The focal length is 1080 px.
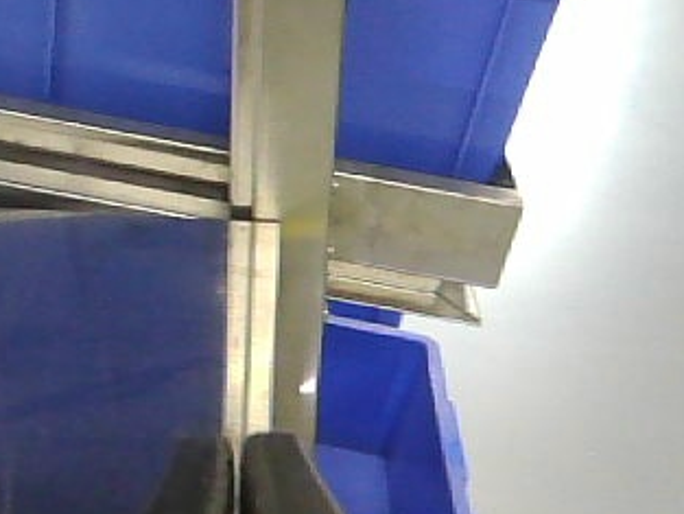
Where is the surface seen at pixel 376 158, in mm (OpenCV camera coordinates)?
(24, -70, 771)

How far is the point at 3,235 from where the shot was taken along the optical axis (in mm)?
637

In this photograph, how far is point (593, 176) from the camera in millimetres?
2629

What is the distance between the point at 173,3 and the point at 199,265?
19.0 cm

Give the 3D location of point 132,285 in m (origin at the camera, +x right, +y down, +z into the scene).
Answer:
(-0.120, 0.016, 0.609)

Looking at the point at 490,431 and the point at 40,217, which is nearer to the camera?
the point at 40,217

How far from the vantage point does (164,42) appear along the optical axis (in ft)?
2.355

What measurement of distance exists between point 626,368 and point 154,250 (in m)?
1.465

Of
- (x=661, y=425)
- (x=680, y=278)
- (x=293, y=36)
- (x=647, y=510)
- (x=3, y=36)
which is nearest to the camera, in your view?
(x=293, y=36)

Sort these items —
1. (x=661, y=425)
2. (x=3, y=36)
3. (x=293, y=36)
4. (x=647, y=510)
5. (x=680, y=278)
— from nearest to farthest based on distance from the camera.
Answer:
(x=293, y=36)
(x=3, y=36)
(x=647, y=510)
(x=661, y=425)
(x=680, y=278)

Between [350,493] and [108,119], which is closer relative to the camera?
[108,119]

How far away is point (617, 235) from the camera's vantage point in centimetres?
238.3

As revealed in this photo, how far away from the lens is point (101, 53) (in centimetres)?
72.3

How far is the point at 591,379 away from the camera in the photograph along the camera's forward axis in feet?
6.319

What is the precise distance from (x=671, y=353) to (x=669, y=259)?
351 mm

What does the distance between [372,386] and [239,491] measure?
125.0 cm

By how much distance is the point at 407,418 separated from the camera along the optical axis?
4.284 feet

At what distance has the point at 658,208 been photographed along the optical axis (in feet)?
8.197

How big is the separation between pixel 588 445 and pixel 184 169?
1.222 metres

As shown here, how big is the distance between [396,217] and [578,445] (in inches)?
44.27

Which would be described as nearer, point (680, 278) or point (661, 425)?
point (661, 425)

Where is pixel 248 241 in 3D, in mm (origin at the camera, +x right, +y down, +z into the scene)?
(-57, -9, 654)

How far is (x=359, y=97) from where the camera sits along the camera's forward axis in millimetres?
746
